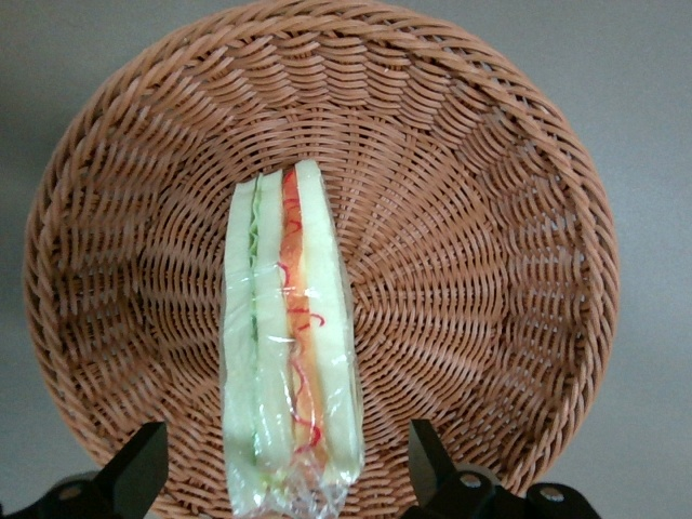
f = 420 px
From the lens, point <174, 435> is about 25.3 cm away.
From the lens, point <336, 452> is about 14.5 cm away.
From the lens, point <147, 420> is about 24.5 cm away.
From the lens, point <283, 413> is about 14.8 cm away.
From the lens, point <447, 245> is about 23.7 cm away.
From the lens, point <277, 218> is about 19.2 cm away.
